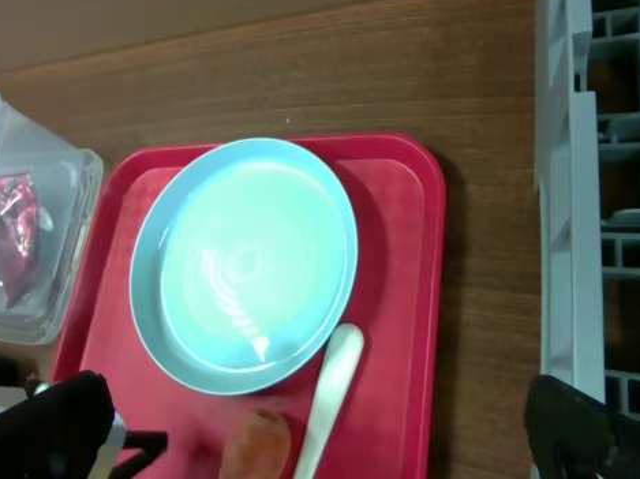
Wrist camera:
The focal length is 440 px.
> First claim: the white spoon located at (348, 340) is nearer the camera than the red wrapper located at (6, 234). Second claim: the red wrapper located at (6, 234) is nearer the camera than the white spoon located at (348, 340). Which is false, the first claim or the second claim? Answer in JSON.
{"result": "the second claim"}
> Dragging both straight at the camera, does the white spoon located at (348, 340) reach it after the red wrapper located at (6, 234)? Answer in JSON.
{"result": "no"}
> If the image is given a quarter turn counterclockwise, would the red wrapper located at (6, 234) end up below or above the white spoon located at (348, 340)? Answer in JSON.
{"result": "below"}
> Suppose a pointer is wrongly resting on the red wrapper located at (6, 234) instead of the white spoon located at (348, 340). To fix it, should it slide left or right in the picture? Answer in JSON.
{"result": "right"}
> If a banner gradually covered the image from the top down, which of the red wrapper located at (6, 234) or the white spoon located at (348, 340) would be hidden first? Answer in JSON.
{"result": "the red wrapper"}
